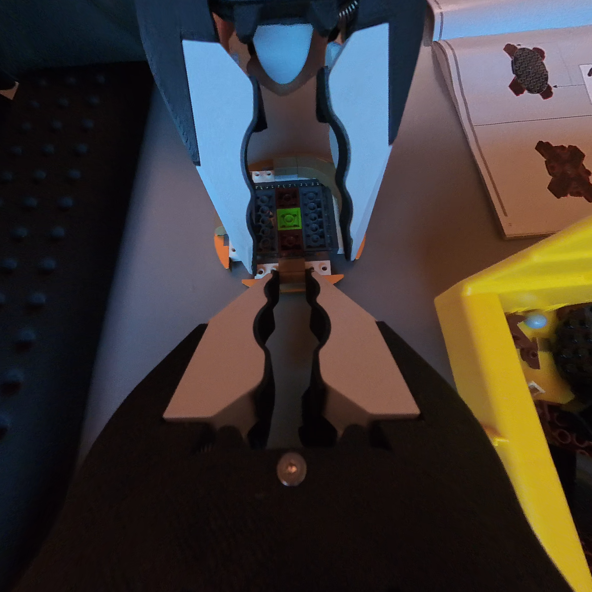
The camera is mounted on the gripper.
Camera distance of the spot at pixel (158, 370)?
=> 0.076 m.
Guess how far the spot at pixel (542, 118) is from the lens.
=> 0.195 m.
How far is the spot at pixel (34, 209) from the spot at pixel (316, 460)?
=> 0.222 m.
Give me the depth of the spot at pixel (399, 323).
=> 0.157 m.
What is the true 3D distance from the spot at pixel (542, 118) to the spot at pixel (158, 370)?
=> 0.310 m.
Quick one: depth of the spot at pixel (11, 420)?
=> 0.126 m.
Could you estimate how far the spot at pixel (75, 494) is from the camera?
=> 0.050 m.
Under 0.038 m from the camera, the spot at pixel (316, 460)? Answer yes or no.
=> No.
